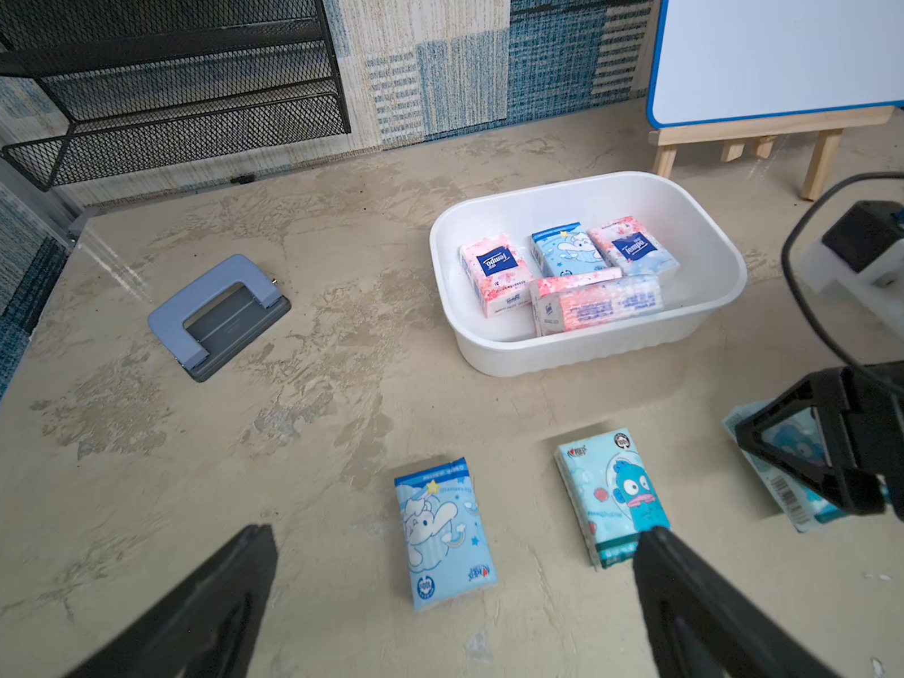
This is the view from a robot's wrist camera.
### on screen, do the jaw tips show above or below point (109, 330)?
below

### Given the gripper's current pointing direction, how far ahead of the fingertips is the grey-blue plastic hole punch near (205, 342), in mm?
243

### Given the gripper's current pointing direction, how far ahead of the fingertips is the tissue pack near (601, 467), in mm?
124

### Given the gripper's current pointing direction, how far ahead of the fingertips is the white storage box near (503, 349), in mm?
167

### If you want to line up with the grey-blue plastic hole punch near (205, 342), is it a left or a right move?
left

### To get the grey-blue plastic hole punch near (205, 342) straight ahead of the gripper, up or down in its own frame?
down

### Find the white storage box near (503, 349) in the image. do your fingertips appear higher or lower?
lower

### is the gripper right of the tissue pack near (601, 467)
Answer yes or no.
no

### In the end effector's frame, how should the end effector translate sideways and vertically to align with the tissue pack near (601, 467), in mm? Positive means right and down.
(96, 104)

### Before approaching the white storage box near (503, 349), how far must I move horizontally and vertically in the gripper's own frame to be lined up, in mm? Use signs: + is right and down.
(31, 43)

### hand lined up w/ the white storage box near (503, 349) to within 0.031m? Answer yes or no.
no

